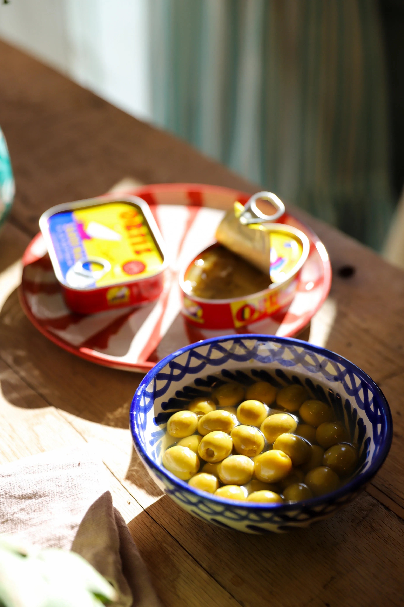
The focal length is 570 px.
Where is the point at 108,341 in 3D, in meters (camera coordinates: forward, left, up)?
(0.66, 0.11, -0.04)

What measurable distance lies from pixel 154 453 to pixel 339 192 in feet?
4.89

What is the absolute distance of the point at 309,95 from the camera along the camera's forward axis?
5.49 ft

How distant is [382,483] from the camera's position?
0.52 metres

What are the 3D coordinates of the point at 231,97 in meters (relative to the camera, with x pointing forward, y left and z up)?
(1.75, -0.09, 0.63)

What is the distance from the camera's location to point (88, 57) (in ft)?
6.45

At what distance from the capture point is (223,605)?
1.44 ft

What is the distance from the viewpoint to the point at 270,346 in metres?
0.53

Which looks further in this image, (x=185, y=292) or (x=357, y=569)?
(x=185, y=292)

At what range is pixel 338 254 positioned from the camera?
0.81m

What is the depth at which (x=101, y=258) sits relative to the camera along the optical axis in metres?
0.70

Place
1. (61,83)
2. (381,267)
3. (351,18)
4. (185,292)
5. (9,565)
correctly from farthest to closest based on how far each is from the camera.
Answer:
1. (351,18)
2. (61,83)
3. (381,267)
4. (185,292)
5. (9,565)

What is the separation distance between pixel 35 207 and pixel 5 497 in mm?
522

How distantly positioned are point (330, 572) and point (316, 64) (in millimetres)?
1473

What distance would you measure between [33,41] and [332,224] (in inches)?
47.9

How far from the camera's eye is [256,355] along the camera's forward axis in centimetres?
53

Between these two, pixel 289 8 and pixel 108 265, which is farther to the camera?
pixel 289 8

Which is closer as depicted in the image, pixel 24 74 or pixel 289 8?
pixel 24 74

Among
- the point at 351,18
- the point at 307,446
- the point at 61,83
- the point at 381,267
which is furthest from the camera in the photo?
the point at 351,18

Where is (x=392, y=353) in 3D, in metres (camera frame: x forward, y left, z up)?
(0.66, -0.22, -0.06)

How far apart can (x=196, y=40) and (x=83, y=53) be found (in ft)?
1.54

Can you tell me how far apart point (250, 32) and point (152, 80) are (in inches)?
16.0

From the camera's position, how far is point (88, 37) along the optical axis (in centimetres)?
190
